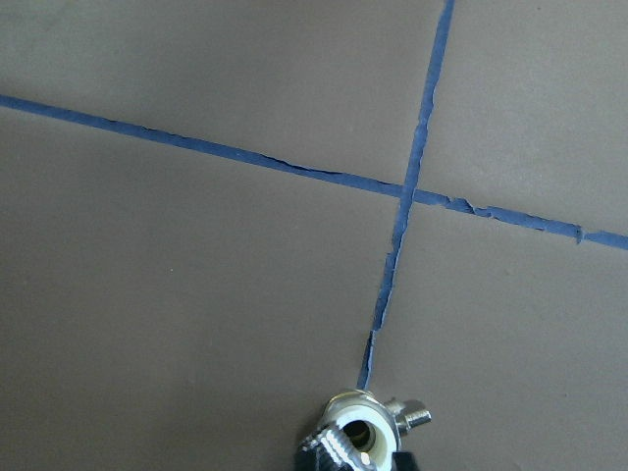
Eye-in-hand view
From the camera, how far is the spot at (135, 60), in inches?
15.3 inches
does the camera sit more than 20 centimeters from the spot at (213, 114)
Yep
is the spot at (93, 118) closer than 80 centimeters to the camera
Yep
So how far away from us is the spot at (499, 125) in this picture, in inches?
13.9 inches
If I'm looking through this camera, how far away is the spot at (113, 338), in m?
0.330 meters
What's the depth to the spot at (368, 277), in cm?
33.0 centimeters
